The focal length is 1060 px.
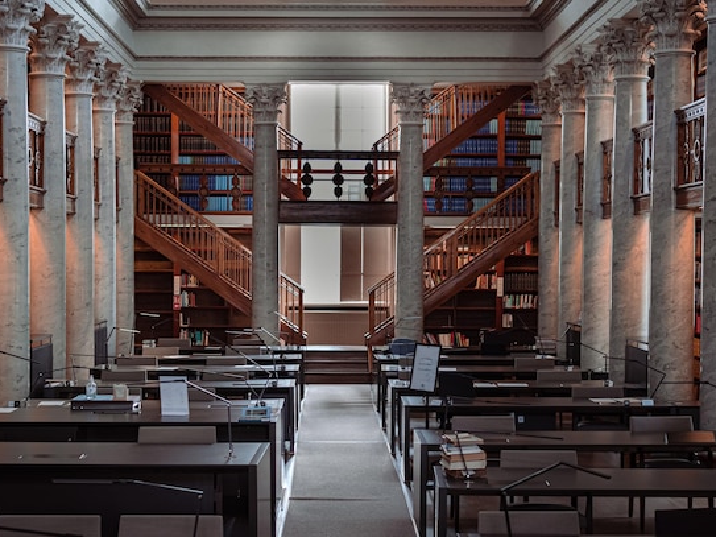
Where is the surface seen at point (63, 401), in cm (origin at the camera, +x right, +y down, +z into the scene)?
(-246, 111, 879)

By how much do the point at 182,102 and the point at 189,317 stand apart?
348 centimetres

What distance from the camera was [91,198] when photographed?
1355 centimetres

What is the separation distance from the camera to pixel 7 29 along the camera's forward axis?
1051cm

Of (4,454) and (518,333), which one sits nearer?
(4,454)

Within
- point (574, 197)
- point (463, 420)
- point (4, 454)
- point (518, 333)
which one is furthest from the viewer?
point (518, 333)

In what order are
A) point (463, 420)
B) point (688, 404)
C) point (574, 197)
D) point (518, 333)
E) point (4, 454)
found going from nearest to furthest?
point (4, 454)
point (463, 420)
point (688, 404)
point (574, 197)
point (518, 333)

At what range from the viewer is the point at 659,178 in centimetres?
1056

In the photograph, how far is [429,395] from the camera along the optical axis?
938 cm

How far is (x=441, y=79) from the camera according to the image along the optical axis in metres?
15.9

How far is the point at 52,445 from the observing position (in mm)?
6545

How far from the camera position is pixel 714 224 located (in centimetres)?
902

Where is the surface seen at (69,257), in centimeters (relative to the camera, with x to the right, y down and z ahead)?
(-365, -13, 1327)

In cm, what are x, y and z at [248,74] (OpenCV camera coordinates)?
(-164, -290, 1580)

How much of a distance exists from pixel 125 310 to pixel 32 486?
10.0 metres

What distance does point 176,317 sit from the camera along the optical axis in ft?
56.0

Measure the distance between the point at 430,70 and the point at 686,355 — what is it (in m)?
7.00

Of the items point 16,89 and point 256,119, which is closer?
point 16,89

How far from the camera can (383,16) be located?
15.7 m

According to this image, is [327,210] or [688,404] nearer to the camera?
[688,404]

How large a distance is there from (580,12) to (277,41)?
4.60m

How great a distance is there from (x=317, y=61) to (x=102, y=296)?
15.4 feet

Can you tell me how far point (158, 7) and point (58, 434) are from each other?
31.1 feet
